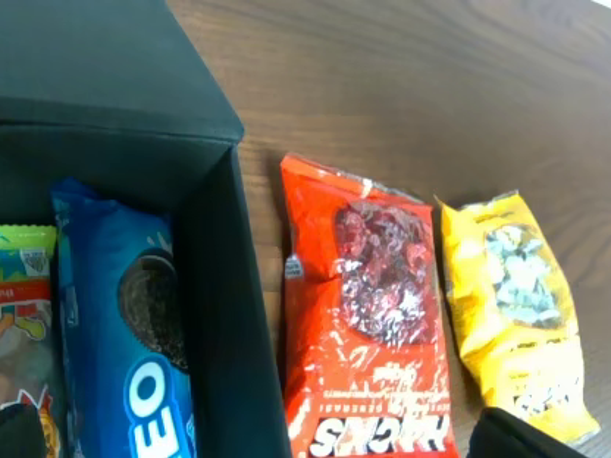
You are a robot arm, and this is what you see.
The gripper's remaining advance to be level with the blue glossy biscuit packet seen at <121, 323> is 6.5 cm.
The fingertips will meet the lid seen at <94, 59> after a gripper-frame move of 5.1 cm to the left, 6.4 cm up and 9.9 cm forward.
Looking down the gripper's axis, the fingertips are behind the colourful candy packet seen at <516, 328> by 16.9 cm.
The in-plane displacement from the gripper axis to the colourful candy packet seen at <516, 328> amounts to 15.9 cm to the right and 8.8 cm down.
